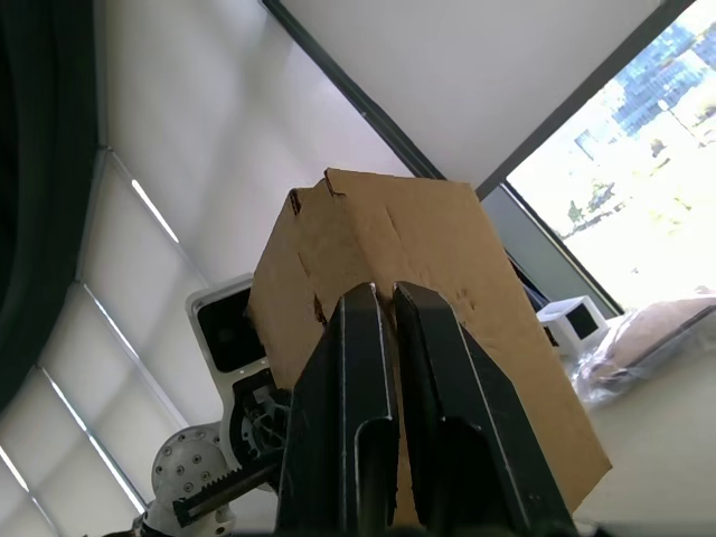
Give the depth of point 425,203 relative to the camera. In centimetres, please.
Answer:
13.7 cm
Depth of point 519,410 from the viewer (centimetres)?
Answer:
6.6 cm
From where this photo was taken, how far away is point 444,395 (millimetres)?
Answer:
64 mm
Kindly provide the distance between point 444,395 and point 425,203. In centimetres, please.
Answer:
8.3 cm
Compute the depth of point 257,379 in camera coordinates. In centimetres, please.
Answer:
22.6 cm
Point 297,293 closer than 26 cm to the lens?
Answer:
yes
